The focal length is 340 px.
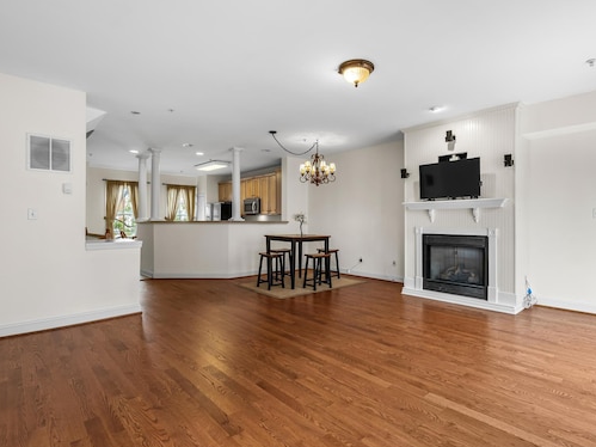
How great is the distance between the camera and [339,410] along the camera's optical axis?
2.08 metres

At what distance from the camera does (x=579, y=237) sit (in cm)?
404

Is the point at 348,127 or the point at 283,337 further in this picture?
the point at 348,127

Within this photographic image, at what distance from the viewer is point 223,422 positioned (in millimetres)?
1996

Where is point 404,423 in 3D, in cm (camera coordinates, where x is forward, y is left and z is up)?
(192, -61, -114)

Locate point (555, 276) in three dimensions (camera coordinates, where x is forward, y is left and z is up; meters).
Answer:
(4.28, -3.41, -0.70)

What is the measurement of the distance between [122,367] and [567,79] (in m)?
5.05

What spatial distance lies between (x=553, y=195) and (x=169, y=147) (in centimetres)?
674

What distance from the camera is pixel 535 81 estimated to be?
3.52 metres

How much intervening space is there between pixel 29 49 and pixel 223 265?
15.3ft

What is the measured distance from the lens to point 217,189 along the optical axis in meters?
11.1

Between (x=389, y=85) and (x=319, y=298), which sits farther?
(x=319, y=298)

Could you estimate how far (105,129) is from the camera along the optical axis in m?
5.87

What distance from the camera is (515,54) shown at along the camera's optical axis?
2965 millimetres

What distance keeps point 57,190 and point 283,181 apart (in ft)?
15.2

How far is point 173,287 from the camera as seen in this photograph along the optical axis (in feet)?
20.1

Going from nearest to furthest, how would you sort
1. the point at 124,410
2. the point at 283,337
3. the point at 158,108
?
the point at 124,410, the point at 283,337, the point at 158,108

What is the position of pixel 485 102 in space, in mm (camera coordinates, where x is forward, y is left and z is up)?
(4130, -2363, 1525)

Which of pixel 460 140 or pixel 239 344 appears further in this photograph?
pixel 460 140

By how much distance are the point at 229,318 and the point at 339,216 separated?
4016 mm

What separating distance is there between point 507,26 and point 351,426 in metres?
3.05

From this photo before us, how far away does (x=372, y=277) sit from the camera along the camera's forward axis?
680cm

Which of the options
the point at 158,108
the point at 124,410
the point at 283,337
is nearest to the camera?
the point at 124,410
